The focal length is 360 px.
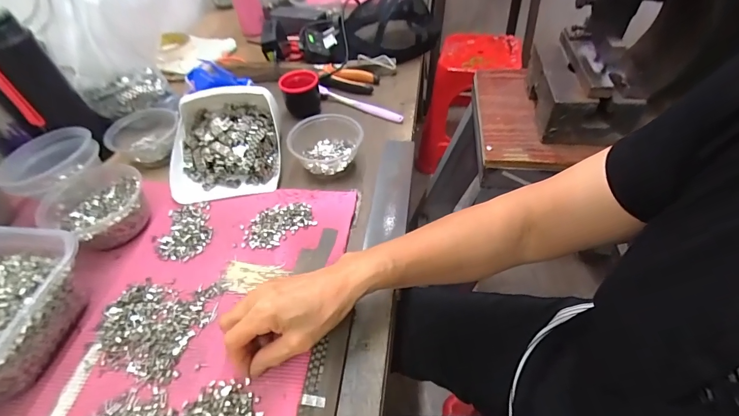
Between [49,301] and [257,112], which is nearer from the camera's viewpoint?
[49,301]

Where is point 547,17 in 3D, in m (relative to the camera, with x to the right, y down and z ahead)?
(0.709, -0.758, 1.430)

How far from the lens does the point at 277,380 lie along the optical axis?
1.102 ft

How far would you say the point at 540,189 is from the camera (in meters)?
0.365

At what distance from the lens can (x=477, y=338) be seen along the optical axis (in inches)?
21.46

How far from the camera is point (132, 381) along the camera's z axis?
0.342 meters

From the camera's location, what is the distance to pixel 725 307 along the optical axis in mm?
194

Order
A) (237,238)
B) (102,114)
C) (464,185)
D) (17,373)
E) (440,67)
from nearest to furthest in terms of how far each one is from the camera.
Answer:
(17,373) → (237,238) → (102,114) → (464,185) → (440,67)

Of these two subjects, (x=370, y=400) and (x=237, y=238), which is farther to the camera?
(x=237, y=238)

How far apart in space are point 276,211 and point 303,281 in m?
0.170

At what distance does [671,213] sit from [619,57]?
0.388 metres

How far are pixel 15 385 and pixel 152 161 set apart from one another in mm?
328

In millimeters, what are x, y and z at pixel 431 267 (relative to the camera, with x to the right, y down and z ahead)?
(61, 59, 353)

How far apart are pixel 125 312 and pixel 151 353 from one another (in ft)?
0.197

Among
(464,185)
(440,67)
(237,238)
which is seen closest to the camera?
(237,238)

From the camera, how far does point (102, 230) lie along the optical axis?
420 mm

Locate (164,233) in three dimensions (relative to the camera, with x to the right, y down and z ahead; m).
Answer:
(-0.261, 0.033, 0.459)

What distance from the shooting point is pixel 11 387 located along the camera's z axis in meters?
0.324

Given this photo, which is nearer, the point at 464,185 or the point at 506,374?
the point at 506,374

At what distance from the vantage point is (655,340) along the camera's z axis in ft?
0.785

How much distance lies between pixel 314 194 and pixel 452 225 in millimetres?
200

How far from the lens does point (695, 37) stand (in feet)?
1.619

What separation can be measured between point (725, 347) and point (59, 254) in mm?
546
